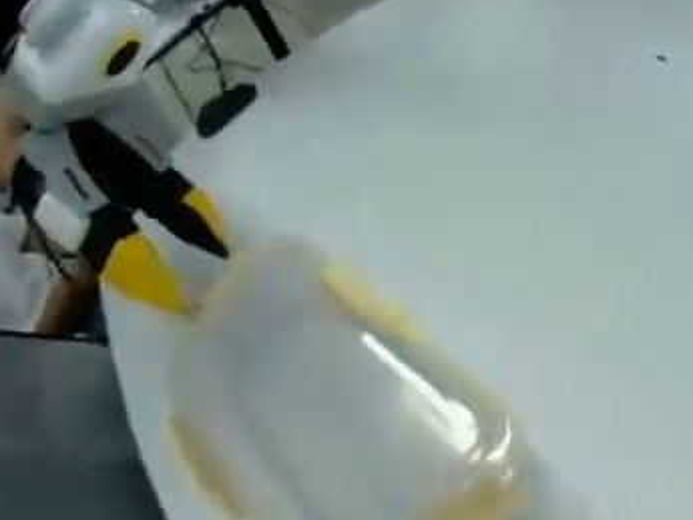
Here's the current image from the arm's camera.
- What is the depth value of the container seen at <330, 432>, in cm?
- 23.5 centimetres
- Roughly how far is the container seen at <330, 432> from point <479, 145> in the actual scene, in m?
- 0.239 metres
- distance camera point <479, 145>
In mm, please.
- 319 millimetres
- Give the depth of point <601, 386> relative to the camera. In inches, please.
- 7.1 inches
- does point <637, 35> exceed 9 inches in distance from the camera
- yes
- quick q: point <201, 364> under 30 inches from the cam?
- yes
